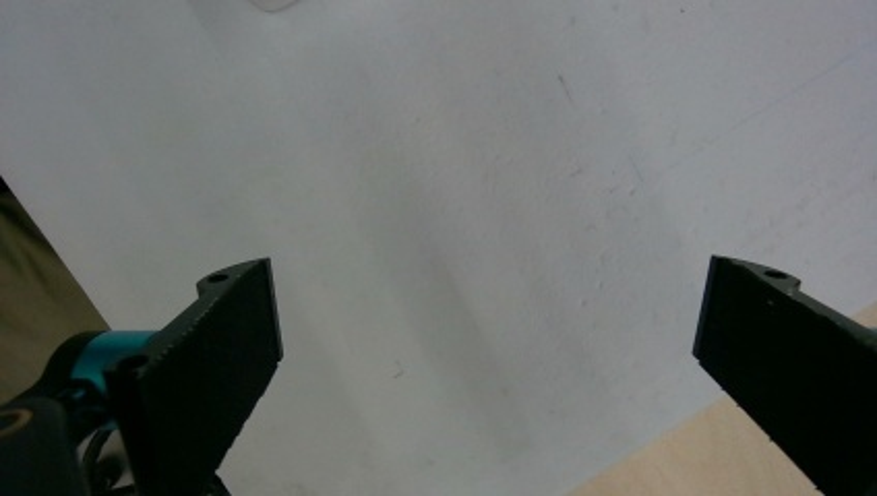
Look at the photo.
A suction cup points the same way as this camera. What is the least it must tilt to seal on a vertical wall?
83 degrees
